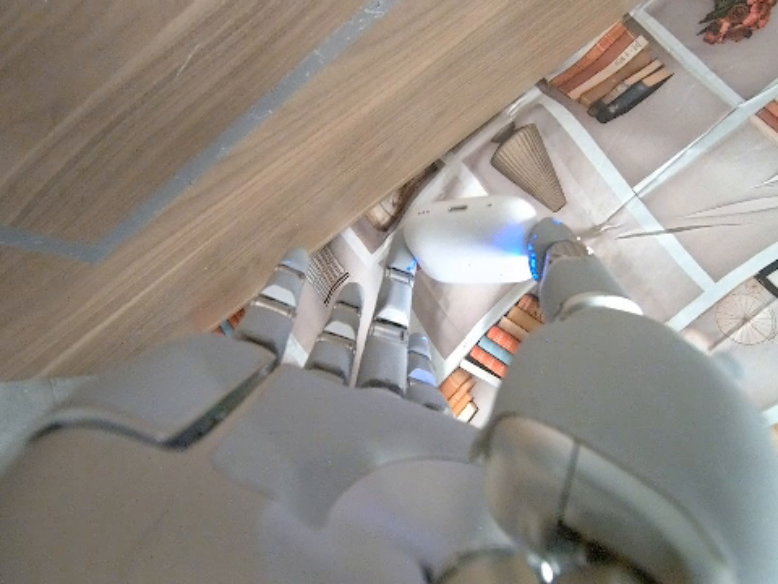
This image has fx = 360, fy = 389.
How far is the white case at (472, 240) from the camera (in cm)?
14.5
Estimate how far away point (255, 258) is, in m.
0.500
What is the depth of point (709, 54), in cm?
48.1
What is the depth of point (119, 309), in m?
0.433
